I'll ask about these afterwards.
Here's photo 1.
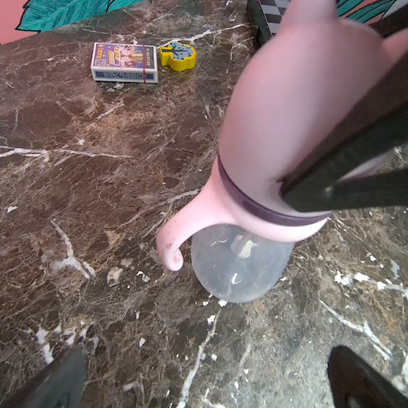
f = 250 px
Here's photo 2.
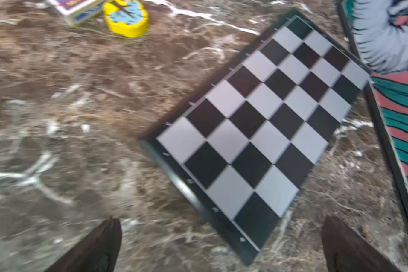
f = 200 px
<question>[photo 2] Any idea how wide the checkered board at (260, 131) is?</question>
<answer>Roughly 140 millimeters.</answer>
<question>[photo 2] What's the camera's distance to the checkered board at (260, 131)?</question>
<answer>Roughly 213 millimeters.</answer>
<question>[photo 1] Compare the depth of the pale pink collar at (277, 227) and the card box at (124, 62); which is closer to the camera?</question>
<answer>The pale pink collar.</answer>
